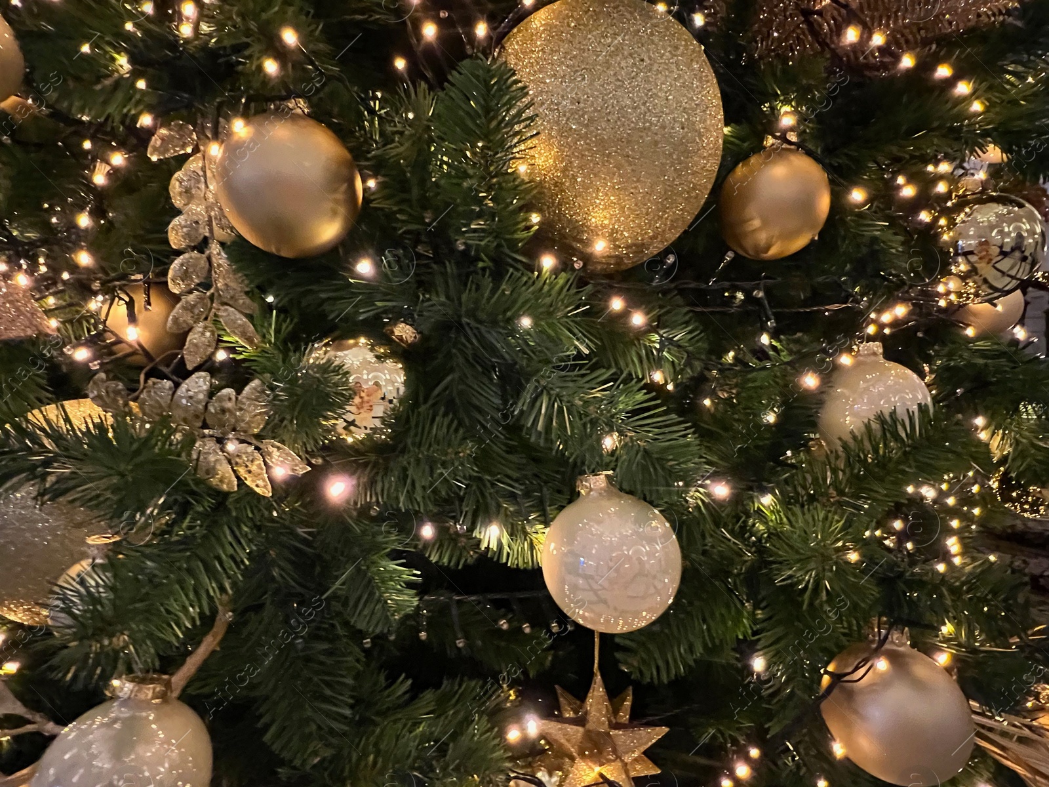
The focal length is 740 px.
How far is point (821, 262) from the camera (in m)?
0.58
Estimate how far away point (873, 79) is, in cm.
57.7
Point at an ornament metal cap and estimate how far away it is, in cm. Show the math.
Pixel: (141, 687)
Edges: (106, 692), (170, 686)
Apparent span = sqrt((170 - 106)**2 + (692 - 686)**2) = 64 px
Physical span ~ 3.2 cm
Distance from the camera = focal length * physical span / apparent span = 740 * 3.2 / 64 = 37.0 cm
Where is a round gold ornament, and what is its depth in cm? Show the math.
Pixel: (288, 185)
Edges: (232, 131), (342, 237)
Apparent span = sqrt((342 - 232)**2 + (237 - 131)**2) = 153 px
Physical span ~ 8.2 cm
Distance from the camera = focal length * physical span / apparent span = 740 * 8.2 / 153 = 39.7 cm
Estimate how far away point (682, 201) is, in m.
0.47
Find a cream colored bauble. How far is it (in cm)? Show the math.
Pixel: (610, 559)
Edges: (582, 477), (634, 627)
Apparent span = sqrt((634 - 582)**2 + (627 - 477)**2) = 159 px
Physical span ~ 8.7 cm
Distance from the camera = focal length * physical span / apparent span = 740 * 8.7 / 159 = 40.5 cm
